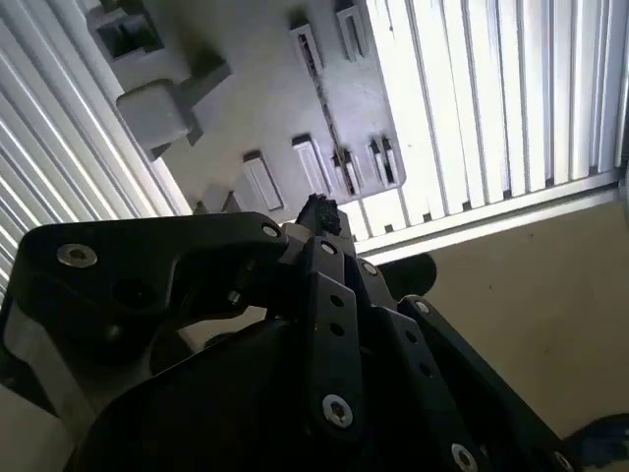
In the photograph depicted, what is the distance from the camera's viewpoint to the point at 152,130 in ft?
0.658

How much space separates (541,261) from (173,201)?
1.338 m

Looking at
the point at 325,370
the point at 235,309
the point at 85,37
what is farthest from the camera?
the point at 85,37

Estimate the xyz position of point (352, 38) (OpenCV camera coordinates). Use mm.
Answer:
(29, -146, 287)

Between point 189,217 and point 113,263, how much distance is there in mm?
26

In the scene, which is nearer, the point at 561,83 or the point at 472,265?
the point at 561,83

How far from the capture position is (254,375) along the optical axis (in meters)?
0.071

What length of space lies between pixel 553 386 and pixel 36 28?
1.719m

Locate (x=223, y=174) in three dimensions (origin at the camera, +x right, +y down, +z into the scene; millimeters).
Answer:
(-83, -56, 359)

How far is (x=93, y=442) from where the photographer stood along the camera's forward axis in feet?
0.166

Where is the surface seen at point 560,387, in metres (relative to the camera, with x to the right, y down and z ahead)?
(0.893, 0.552, 1.390)

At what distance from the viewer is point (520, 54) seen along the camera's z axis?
0.312m

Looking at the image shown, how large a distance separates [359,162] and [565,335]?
134.2 cm

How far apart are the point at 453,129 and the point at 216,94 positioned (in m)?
0.208

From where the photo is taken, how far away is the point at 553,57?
0.313 metres

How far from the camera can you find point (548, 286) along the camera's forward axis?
4.422 ft

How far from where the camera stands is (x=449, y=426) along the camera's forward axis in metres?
0.069

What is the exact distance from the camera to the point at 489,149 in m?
0.355

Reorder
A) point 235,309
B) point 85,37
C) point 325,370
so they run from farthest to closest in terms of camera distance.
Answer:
1. point 85,37
2. point 235,309
3. point 325,370

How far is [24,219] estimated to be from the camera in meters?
0.391

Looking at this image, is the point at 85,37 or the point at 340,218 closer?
the point at 340,218

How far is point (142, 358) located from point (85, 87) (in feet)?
1.095
